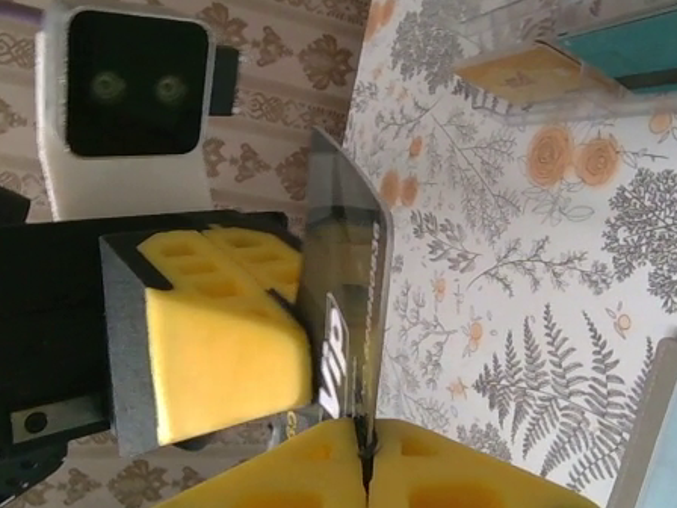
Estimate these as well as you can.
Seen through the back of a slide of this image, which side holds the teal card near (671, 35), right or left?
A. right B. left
B
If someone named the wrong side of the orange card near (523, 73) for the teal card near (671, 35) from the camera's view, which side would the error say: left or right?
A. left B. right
A
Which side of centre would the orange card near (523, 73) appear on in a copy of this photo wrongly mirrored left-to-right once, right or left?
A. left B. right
A
